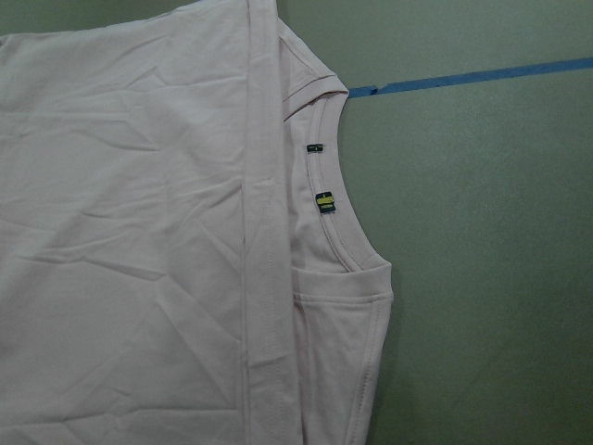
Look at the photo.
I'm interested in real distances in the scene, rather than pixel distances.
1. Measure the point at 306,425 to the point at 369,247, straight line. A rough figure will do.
12 cm
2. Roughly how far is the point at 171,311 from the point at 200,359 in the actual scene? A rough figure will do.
4 cm
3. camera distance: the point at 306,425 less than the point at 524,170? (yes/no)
Yes
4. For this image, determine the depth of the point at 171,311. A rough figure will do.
29 cm
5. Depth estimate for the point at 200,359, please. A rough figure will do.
27 cm
